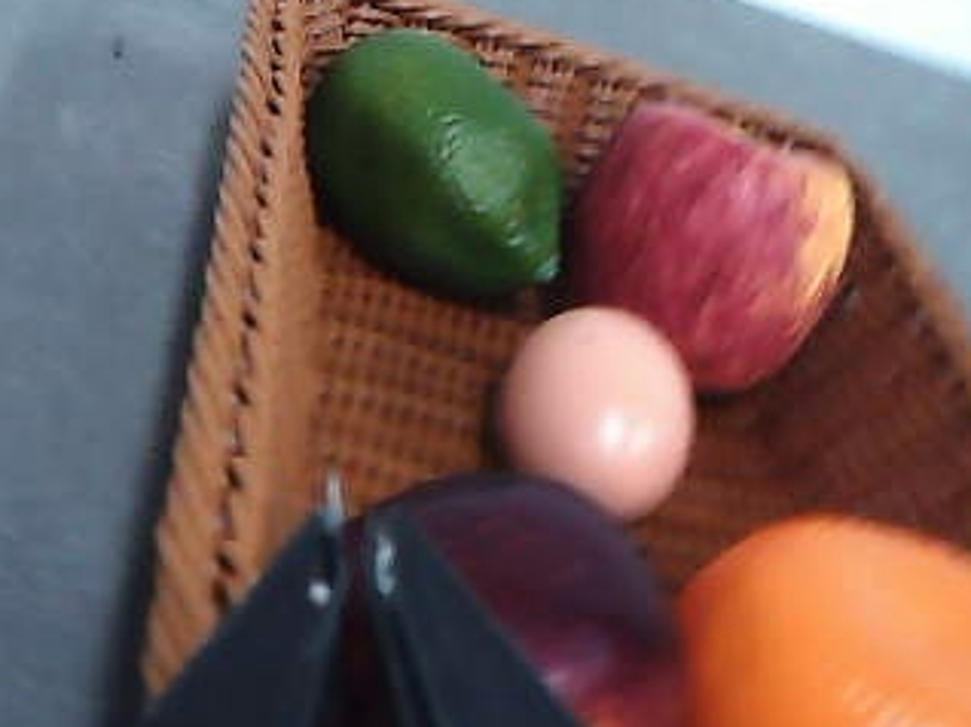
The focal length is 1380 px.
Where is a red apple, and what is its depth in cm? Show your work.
Pixel: (712, 239)
Edge pixels: (590, 177), (823, 310)
Span in the image = √((823 − 590)² + (310 − 177)²) = 268 px
Physical span ≈ 6.8 cm
Depth = focal length × physical span / span in the image = 1380 × 6.8 / 268 = 35.0 cm
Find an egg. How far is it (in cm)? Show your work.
Pixel: (596, 410)
Edge pixels: (510, 361), (693, 447)
Span in the image = √((693 − 510)² + (447 − 361)²) = 202 px
Physical span ≈ 4.4 cm
Depth = focal length × physical span / span in the image = 1380 × 4.4 / 202 = 30.1 cm
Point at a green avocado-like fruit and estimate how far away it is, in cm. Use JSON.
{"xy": [435, 166], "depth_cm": 35.6}
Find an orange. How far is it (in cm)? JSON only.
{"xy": [896, 722], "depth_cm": 22.1}
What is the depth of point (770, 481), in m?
0.37
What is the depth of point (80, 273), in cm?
35.5
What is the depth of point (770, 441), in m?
0.38
